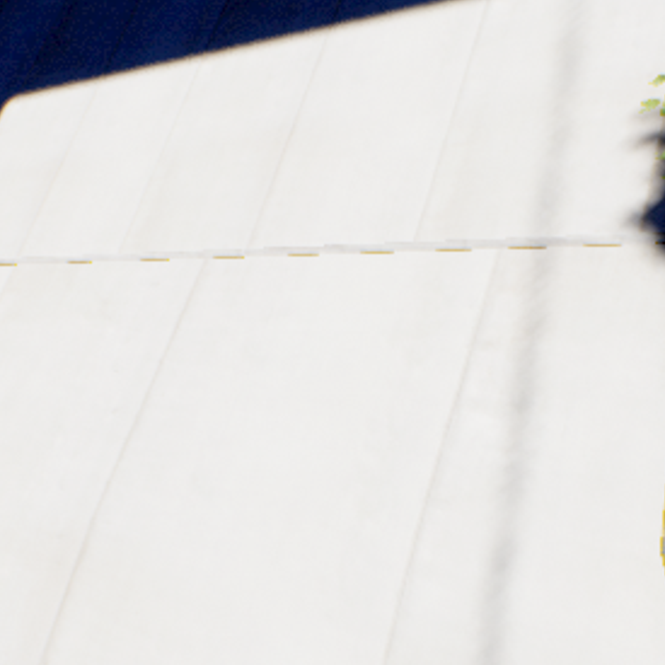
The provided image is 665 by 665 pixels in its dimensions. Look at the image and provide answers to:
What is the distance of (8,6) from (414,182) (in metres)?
6.69

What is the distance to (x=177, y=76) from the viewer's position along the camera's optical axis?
6660 millimetres

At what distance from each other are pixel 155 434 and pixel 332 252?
4.99ft

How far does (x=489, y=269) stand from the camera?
160 inches

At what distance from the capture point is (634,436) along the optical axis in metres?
3.18

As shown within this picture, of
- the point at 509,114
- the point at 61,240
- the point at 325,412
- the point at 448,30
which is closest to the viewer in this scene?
the point at 325,412

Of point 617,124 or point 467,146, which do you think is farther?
point 467,146

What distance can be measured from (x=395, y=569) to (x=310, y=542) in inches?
19.6

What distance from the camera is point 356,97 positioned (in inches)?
209

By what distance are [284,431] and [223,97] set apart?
10.0ft

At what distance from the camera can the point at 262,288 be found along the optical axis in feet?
16.0

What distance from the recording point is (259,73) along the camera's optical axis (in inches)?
238

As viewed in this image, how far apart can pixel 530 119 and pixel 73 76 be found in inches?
192

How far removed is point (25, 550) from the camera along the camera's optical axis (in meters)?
4.78

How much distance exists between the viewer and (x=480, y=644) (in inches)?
121

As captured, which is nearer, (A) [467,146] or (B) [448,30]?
(A) [467,146]

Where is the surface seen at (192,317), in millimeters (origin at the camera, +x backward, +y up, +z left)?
(-5093, 66, 885)

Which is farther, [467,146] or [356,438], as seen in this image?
[467,146]

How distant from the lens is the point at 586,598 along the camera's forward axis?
9.62ft

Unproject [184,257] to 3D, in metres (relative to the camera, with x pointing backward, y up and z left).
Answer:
(-5.45, 0.48, 0.99)

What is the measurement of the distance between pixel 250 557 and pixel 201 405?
3.56 ft

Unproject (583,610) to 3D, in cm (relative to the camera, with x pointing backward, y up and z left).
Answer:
(-291, -111, -101)

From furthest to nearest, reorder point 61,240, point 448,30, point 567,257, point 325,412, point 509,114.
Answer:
1. point 61,240
2. point 448,30
3. point 509,114
4. point 325,412
5. point 567,257
